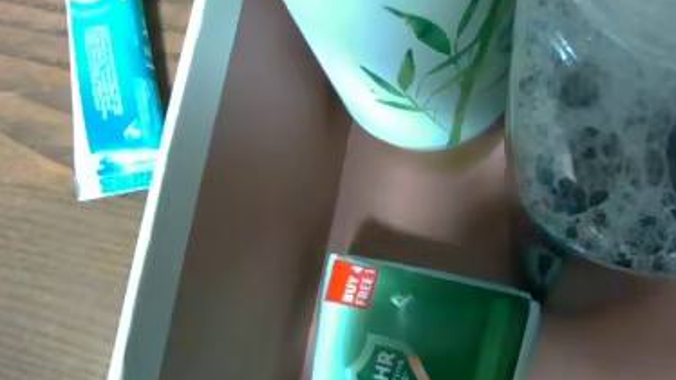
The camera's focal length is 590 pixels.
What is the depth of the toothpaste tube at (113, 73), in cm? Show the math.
Physical size ~ 2.5 cm
Endpoints: (72, 76), (154, 71)
Size in pixels = sqrt((154 - 72)**2 + (76 - 71)**2) = 82 px
Distance = focal length * physical size / size in pixels = 590 * 2.5 / 82 = 18.0 cm
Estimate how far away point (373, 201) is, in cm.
17.8
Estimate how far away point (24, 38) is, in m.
0.209
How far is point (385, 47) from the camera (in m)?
0.094
